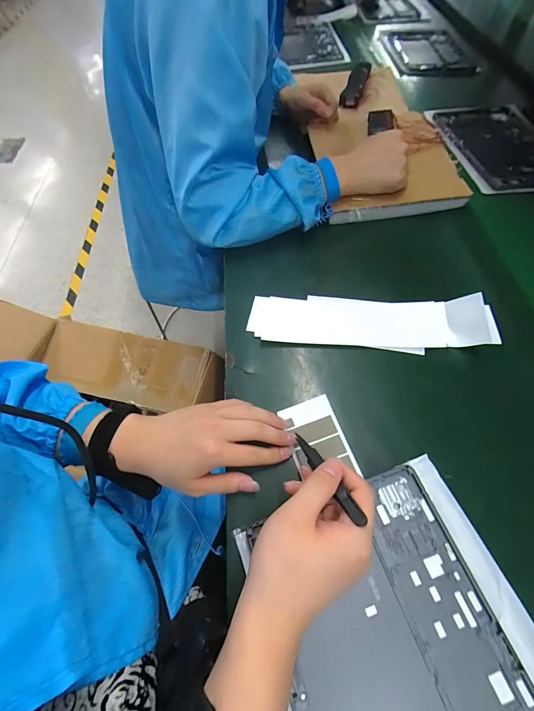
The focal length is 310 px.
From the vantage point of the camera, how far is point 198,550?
0.37m

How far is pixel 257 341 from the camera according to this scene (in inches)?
15.42

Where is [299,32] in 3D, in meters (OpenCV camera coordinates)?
(0.097, -0.970, 0.941)

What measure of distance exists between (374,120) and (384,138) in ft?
0.49

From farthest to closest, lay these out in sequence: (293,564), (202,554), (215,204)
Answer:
(215,204) > (202,554) > (293,564)

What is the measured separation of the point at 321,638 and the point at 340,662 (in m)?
0.02

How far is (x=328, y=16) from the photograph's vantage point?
38.24 inches

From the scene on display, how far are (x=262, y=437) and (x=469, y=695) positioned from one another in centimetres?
23.9

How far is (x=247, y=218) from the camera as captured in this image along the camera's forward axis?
0.43 m

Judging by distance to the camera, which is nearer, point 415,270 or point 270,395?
point 270,395

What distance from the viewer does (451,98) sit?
0.80 m

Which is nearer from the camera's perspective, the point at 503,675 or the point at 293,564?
the point at 293,564

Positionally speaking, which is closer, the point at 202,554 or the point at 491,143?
the point at 202,554

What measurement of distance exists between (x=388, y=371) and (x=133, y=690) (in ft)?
1.14

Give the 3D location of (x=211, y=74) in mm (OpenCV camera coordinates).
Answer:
(-61, -311, 347)

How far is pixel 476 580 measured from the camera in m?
0.26

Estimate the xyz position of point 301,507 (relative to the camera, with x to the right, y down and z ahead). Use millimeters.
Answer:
(24, 106, 218)

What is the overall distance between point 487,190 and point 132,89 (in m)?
0.57

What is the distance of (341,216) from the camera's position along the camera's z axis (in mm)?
478

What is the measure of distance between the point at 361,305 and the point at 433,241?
0.745ft

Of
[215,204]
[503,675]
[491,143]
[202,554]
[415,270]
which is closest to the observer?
[503,675]

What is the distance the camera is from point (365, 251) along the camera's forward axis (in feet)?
1.78

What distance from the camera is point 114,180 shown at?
1894mm
